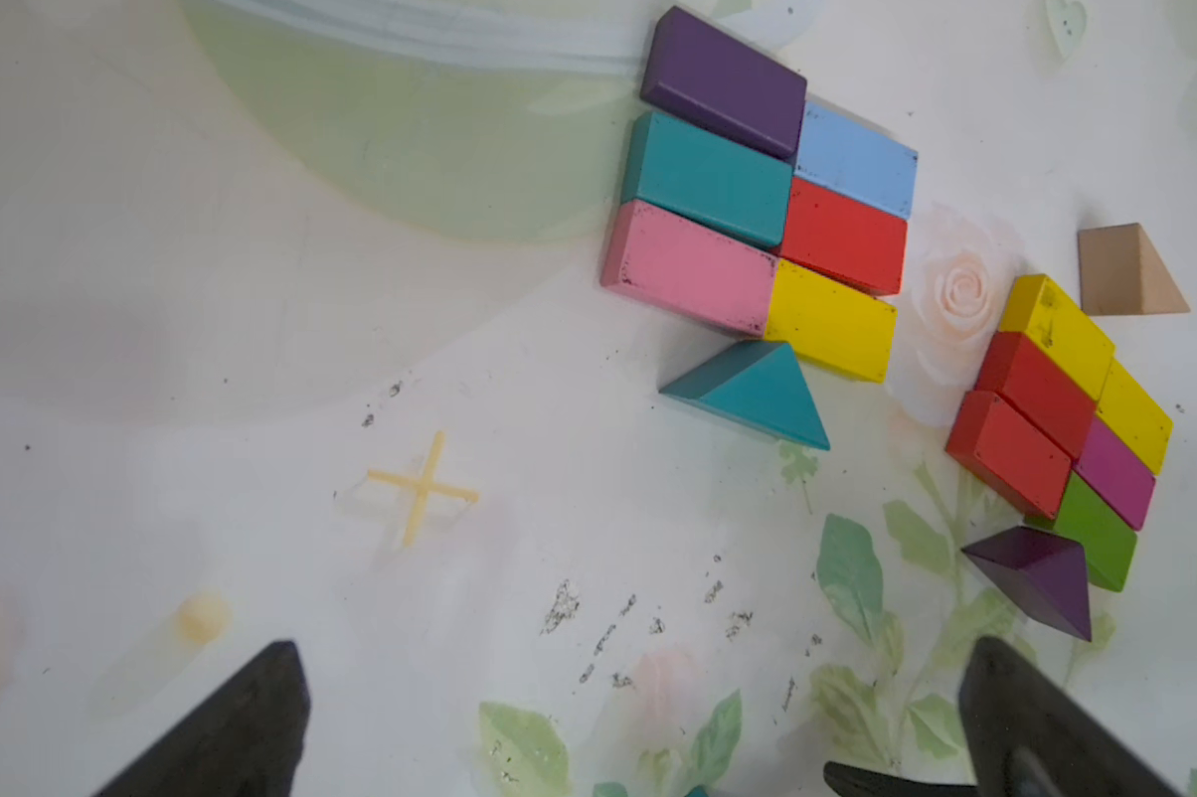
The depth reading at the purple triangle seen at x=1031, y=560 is 28.2 cm.
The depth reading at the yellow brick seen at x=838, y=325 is 25.7 cm.
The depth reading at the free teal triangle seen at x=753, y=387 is 22.2 cm.
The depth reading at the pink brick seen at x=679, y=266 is 22.8 cm.
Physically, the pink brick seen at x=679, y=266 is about 6.2 cm in length.
